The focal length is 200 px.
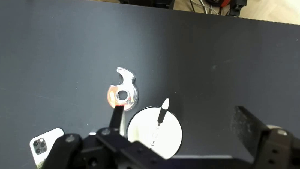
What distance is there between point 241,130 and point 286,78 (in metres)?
0.367

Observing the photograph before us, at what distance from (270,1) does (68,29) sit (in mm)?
1331

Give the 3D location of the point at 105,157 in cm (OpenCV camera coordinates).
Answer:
(-2.5, 4.1, 11.1)

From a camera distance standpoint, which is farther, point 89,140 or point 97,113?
point 97,113

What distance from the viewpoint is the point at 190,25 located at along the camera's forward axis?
0.460m

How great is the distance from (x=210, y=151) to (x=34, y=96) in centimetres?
40.3

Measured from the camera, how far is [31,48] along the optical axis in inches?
18.14

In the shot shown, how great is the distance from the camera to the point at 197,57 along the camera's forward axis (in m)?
0.448

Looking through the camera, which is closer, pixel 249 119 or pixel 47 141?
pixel 249 119

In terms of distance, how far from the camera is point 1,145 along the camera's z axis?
425mm

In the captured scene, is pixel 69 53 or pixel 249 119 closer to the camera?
pixel 249 119

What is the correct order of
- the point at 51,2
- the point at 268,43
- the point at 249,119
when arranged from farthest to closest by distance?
the point at 51,2
the point at 268,43
the point at 249,119

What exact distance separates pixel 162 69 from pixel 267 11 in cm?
119.3

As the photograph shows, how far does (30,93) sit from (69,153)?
422 mm

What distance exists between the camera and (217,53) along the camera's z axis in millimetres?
449

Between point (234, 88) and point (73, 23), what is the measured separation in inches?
15.52

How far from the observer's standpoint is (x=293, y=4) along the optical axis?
4.279ft

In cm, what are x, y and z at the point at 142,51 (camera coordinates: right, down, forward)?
(-1.8, -7.3, 45.3)

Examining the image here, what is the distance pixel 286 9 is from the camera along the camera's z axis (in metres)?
1.301

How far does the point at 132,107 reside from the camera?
425mm

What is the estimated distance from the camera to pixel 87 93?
441 millimetres

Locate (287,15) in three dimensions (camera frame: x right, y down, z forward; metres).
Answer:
(0.855, -0.430, 1.296)

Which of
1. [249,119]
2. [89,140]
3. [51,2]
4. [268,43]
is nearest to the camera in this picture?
[89,140]
